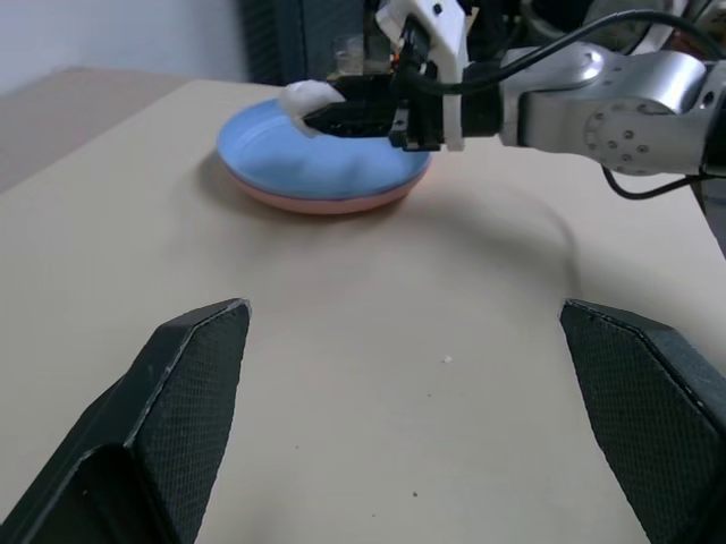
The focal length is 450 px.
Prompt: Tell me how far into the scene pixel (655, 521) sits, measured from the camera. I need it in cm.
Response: 6.9 cm

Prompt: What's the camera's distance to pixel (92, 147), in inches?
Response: 18.2 in

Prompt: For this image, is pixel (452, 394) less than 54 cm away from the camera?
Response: Yes

